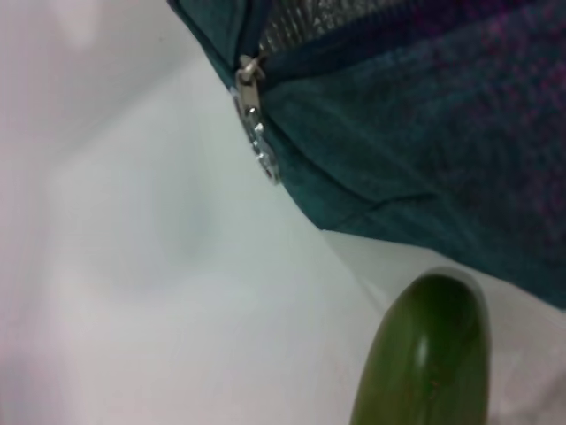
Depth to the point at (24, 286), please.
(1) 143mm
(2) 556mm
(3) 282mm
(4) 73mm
(3) 282mm
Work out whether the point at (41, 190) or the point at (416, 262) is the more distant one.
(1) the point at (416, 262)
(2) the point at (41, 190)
(2) the point at (41, 190)
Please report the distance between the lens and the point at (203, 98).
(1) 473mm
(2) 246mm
(2) 246mm
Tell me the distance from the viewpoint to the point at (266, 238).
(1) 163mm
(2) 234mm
(2) 234mm
